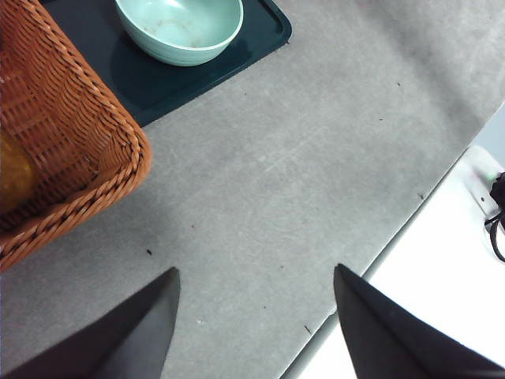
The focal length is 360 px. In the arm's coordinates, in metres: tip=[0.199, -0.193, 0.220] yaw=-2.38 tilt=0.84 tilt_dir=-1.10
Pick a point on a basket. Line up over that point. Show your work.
Basket: at (64, 158)
Going straight down, the gripper lands at: (187, 324)
Error right in the image ~ -0.113 m
Error up in the image ~ 0.126 m
Image right, in the arm's axes = (cos(yaw), sin(yaw)) = (cos(-2.38), sin(-2.38)) = (-0.724, -0.690)
Image up, in the arm's axes = (-sin(yaw), cos(yaw)) = (0.690, -0.724)
Move = error right * image right + error up * image up = -0.113 * (-0.724, -0.690) + 0.126 * (0.690, -0.724) = (0.169, -0.013) m
Goal = tip + move = (0.199, -0.193) + (0.169, -0.013) = (0.368, -0.206) m
Distance to move = sqrt(0.169**2 + (-0.013)**2) = 0.169 m
Already lined up (within 0.02 m)? 0.169 >= 0.02, so no
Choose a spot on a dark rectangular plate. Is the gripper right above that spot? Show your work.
Dark rectangular plate: at (158, 79)
Going straight down, the gripper lands at: (187, 324)
Error right in the image ~ -0.049 m
Error up in the image ~ 0.230 m
Image right, in the arm's axes = (cos(yaw), sin(yaw)) = (cos(-2.38), sin(-2.38)) = (-0.724, -0.690)
Image up, in the arm's axes = (-sin(yaw), cos(yaw)) = (0.690, -0.724)
Move = error right * image right + error up * image up = -0.049 * (-0.724, -0.690) + 0.230 * (0.690, -0.724) = (0.194, -0.133) m
Goal = tip + move = (0.199, -0.193) + (0.194, -0.133) = (0.393, -0.326) m
Distance to move = sqrt(0.194**2 + (-0.133)**2) = 0.235 m
Lined up (within 0.02 m)? 0.235 >= 0.02, so no
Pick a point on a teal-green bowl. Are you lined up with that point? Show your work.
Teal-green bowl: at (180, 27)
Going straight down, the gripper lands at: (187, 324)
Error right in the image ~ -0.033 m
Error up in the image ~ 0.303 m
Image right, in the arm's axes = (cos(yaw), sin(yaw)) = (cos(-2.38), sin(-2.38)) = (-0.724, -0.690)
Image up, in the arm's axes = (-sin(yaw), cos(yaw)) = (0.690, -0.724)
Move = error right * image right + error up * image up = -0.033 * (-0.724, -0.690) + 0.303 * (0.690, -0.724) = (0.233, -0.197) m
Goal = tip + move = (0.199, -0.193) + (0.233, -0.197) = (0.432, -0.390) m
Distance to move = sqrt(0.233**2 + (-0.197)**2) = 0.305 m
Lined up (within 0.02 m)? 0.305 >= 0.02, so no
